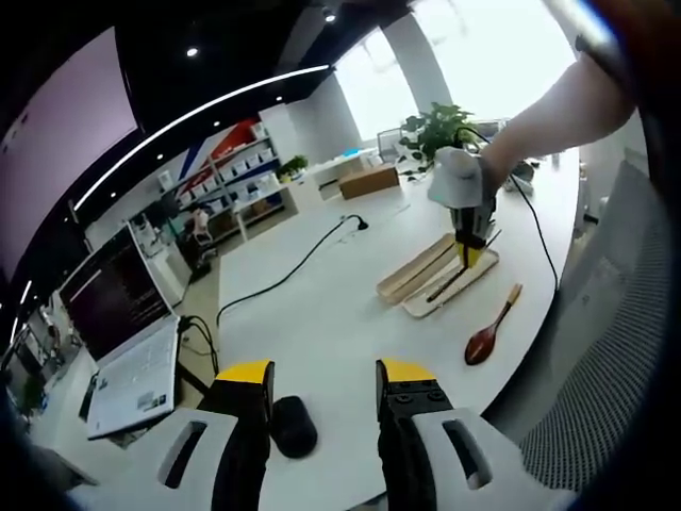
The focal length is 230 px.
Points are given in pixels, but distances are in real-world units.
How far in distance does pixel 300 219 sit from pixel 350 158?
2.231 m

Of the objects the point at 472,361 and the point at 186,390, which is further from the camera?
the point at 186,390

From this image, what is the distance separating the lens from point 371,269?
1.745 ft

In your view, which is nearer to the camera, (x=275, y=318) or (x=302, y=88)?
(x=275, y=318)

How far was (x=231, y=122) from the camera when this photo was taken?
165.14 inches

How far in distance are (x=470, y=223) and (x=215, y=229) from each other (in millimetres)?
5223

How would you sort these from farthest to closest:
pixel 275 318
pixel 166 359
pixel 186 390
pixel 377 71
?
pixel 377 71, pixel 186 390, pixel 275 318, pixel 166 359

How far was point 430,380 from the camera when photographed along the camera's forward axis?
0.084 meters

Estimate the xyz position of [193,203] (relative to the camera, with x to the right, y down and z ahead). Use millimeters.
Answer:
(-3364, -1297, 4456)

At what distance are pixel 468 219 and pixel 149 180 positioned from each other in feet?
20.773

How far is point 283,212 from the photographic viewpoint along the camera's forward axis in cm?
437.3

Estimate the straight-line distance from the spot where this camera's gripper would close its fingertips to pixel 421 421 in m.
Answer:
0.075

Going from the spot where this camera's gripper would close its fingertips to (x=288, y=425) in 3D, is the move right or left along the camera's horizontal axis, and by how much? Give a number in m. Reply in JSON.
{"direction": "left", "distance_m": 0.060}

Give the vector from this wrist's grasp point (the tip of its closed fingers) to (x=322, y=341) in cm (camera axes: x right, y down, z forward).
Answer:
(-2.0, 10.0, 26.8)

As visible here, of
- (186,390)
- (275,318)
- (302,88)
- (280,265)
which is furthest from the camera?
(302,88)

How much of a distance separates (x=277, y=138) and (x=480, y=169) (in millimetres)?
5371

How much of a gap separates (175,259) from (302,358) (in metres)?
4.162

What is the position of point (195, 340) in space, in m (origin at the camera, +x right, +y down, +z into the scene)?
(-1.561, 0.908, 2.041)

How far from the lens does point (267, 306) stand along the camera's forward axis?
1.834ft

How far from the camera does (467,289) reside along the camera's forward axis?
360 millimetres

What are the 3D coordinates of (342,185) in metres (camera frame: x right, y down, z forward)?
(0.035, -0.368, 1.098)

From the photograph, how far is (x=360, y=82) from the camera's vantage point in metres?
3.120

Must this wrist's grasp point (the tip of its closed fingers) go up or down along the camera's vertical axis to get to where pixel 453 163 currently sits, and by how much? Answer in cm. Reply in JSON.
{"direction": "up", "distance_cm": 15.9}

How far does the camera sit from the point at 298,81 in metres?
3.684

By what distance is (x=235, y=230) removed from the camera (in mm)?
4627

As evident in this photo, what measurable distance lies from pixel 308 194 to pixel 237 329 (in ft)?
8.794

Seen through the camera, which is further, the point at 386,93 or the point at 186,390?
the point at 386,93
